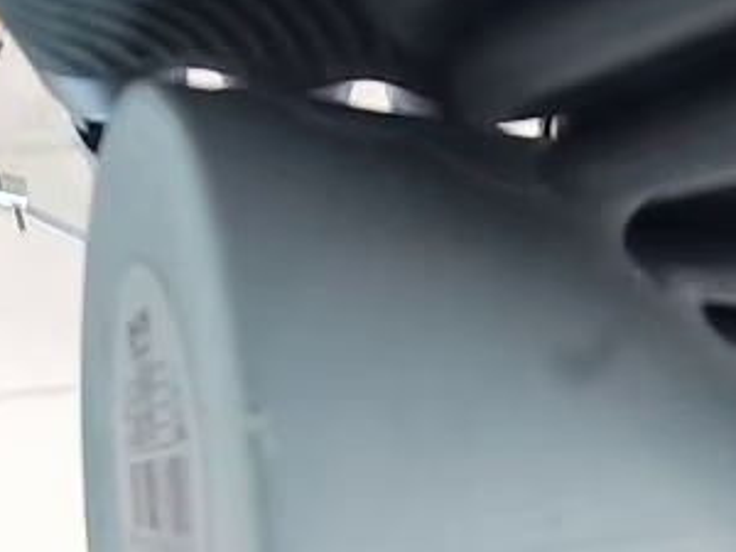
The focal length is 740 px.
Operator: Report the depth value at pixel (347,77).
Options: 3.1 inches | 1.8 inches | 1.1 inches
Robot: 3.1 inches
Operator: Checking: how far is pixel (89,433) from my camera right now?
Options: 4.1 inches | 2.4 inches
Robot: 4.1 inches
Operator: How far does pixel (619,190) lie from the point of view of this shot?
Options: 9.3 inches | 4.8 inches | 2.5 inches
Robot: 2.5 inches
Operator: Give the depth of pixel (580,280) relative to the camera.
Options: 4.5 inches | 2.6 inches
Robot: 2.6 inches
Operator: Could you estimate how far pixel (11,8) is from the camera?
Options: 33.5 inches | 3.2 inches | 7.0 inches | 15.3 inches
Robot: 3.2 inches
Operator: What's the z-distance of pixel (376,361) from the camera?
Options: 2.4 inches | 1.3 inches
Robot: 2.4 inches
